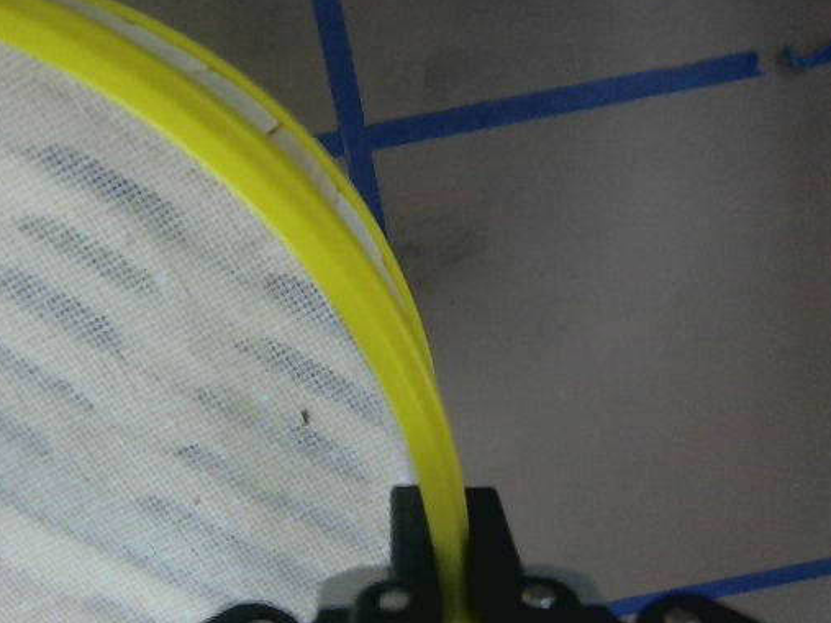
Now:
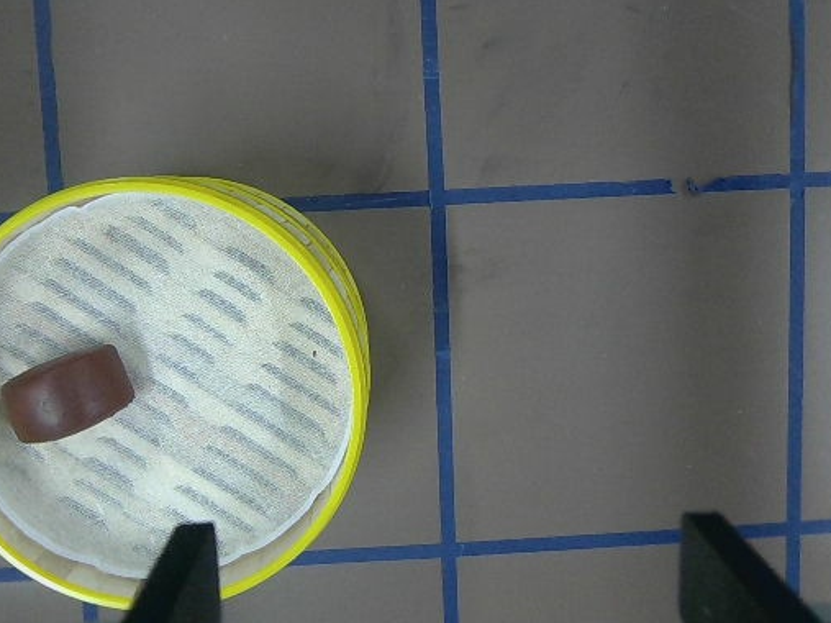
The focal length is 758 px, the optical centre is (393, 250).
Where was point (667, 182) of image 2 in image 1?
[750, 58]
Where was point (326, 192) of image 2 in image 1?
hidden
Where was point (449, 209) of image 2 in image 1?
[380, 155]
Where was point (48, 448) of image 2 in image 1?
out of view
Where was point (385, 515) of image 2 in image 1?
hidden
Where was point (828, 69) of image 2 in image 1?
out of view
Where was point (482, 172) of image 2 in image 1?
[427, 86]
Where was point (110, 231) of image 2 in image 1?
out of view
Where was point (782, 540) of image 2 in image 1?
out of view
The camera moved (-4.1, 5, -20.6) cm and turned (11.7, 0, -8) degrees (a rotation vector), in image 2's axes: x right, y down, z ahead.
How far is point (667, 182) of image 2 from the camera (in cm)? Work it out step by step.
In image 1: (750, 58)
Lens distortion: small
Without the rotation = (750, 58) rotated by (-11.7, 0, 8) degrees = (754, 266)
Parallax in x = 754 - 667 = 87 px
Pixels from centre = 754 - 393 = 361 px
Depth = (focal length × move right - pixels from centre × move ahead) / parallax = (758 × (-4.1) - 361 × (-20.6)) / 87 = (-3107.8 - (-7436.6)) / 87 = 4328.8 / 87 = 49.8 cm
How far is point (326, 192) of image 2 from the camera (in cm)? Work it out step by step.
In image 1: hidden, so can't triangulate
Depth by eye ≈ 49.1 cm
